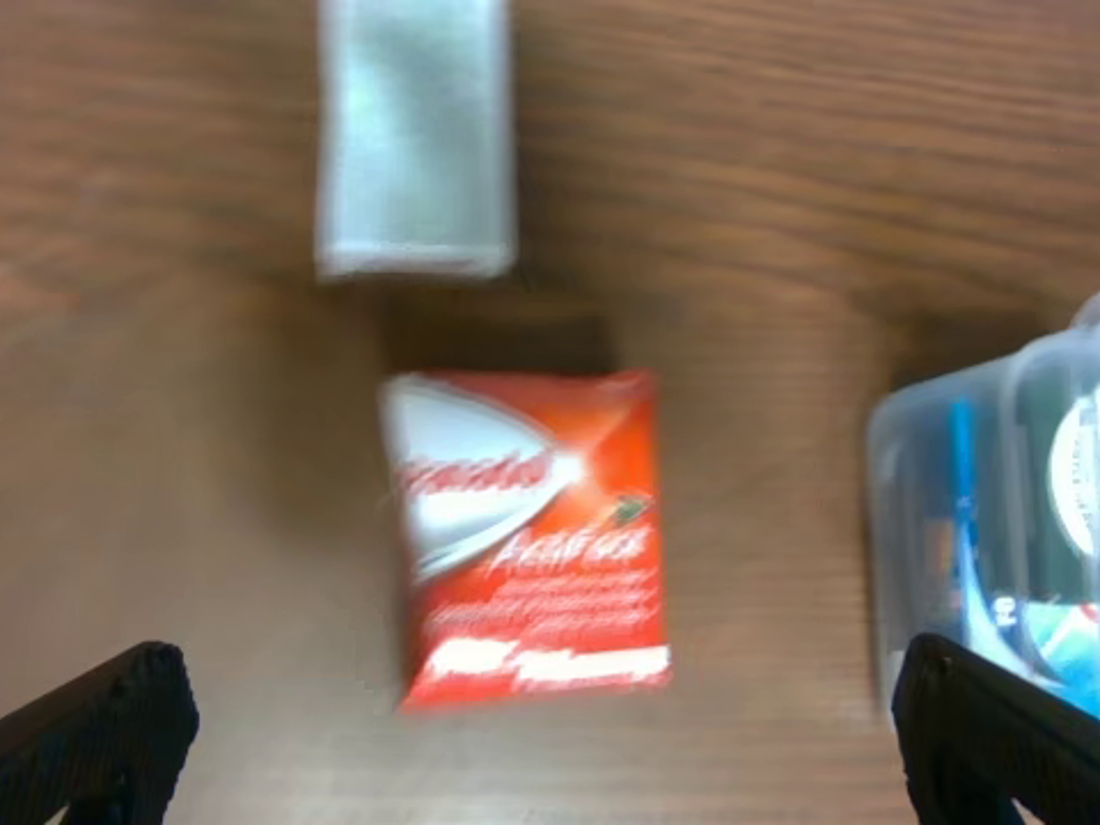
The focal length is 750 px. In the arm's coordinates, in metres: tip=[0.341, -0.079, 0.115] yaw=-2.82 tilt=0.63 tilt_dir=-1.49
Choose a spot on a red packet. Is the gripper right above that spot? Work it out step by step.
Red packet: at (516, 448)
Where the gripper would land: (460, 606)
Error right in the picture ≈ 0.014 m
Error up in the picture ≈ 0.039 m
Picture right, in the arm's axes = (cos(yaw), sin(yaw)) = (cos(-2.82), sin(-2.82)) = (-0.949, -0.316)
Picture up, in the arm's axes = (-sin(yaw), cos(yaw)) = (0.316, -0.949)
Move = error right × picture right + error up × picture up = 0.014 × (-0.949, -0.316) + 0.039 × (0.316, -0.949) = (-0.001, -0.041) m
Goal = tip + move = (0.341, -0.079) + (-0.001, -0.041) = (0.340, -0.120) m
Distance to move = √((-0.001)² + (-0.041)²) = 0.041 m
Lined up (within 0.02 m)? 0.041 ≥ 0.02, so no
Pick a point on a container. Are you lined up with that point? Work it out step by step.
Container: at (1057, 482)
Where the gripper would land: (460, 606)
Error right in the picture ≈ 0.146 m
Error up in the picture ≈ 0.030 m
Picture right, in the arm's axes = (cos(yaw), sin(yaw)) = (cos(-2.82), sin(-2.82)) = (-0.949, -0.316)
Picture up, in the arm's axes = (-sin(yaw), cos(yaw)) = (0.316, -0.949)
Move = error right × picture right + error up × picture up = 0.146 × (-0.949, -0.316) + 0.030 × (0.316, -0.949) = (-0.129, -0.075) m
Goal = tip + move = (0.341, -0.079) + (-0.129, -0.075) = (0.212, -0.154) m
Distance to move = √((-0.129)² + (-0.075)²) = 0.149 m
Lined up (within 0.02 m)? 0.149 ≥ 0.02, so no
